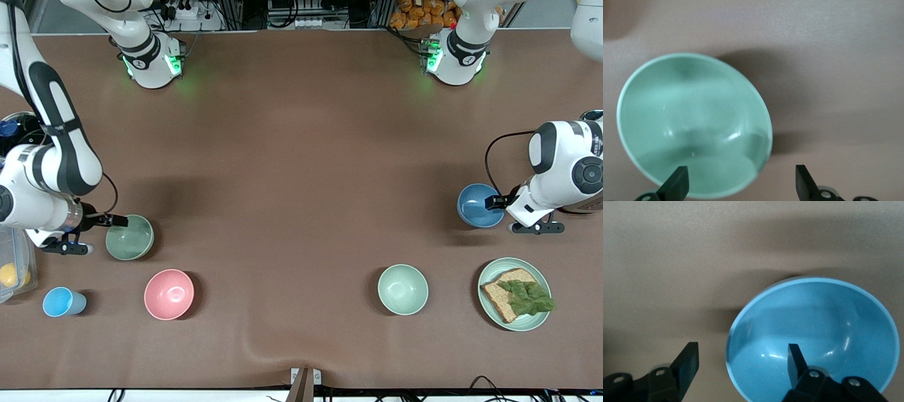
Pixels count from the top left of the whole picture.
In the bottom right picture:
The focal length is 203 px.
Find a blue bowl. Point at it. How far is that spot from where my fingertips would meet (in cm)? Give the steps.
Where the fingertips would meet: at (742, 358), depth ≈ 16.4 cm
Blue bowl: at (822, 336), depth ≈ 20.4 cm
Forward = object depth - fingertip depth = 20.4 - 16.4 = 4.0 cm
Right of the fingertips ≈ 7.8 cm
Down from the fingertips ≈ -0.7 cm
Distance = √(forward² + right² + down²) = √(4.0² + 7.8² + (-0.7)²) = 8.8 cm
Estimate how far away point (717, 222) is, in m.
0.186
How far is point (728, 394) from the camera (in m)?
0.244
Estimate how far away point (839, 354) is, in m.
0.200
